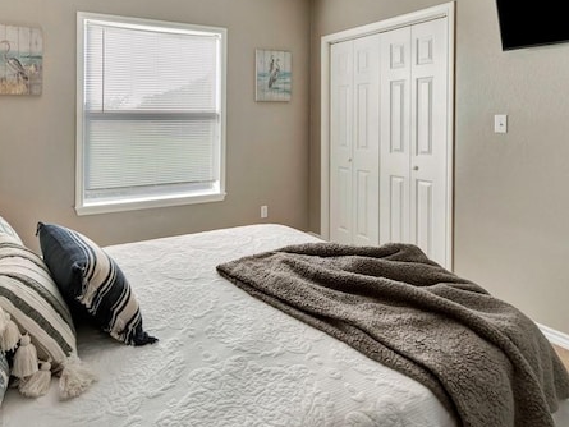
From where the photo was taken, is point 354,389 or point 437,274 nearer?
point 354,389

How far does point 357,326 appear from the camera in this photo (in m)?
1.42

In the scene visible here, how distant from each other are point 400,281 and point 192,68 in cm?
321

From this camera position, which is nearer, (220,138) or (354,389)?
(354,389)

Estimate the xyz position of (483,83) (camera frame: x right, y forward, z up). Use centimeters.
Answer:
(132, 339, 86)

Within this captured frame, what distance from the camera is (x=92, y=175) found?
3.86m

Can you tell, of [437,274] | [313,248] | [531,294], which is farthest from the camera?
[531,294]

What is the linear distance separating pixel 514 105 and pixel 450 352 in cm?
241

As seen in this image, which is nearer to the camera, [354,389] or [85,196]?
[354,389]

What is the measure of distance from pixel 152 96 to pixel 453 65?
2.37 m

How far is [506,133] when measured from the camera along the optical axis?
3.26m

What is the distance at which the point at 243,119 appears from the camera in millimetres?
4580

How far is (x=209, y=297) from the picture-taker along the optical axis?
5.72 ft

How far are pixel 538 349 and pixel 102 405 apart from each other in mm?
1231

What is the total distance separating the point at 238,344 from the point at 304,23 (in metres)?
4.22

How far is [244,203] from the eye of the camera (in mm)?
4668

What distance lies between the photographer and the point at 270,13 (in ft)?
15.3

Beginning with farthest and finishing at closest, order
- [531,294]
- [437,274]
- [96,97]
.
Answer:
[96,97], [531,294], [437,274]

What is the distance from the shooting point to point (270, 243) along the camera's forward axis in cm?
245

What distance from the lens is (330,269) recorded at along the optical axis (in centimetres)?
187

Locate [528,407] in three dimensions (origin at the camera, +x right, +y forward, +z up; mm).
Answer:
(629, 1288, -504)

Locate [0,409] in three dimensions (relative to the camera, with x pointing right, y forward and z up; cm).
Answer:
(-63, 100, -43)

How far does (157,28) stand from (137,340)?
3313 millimetres
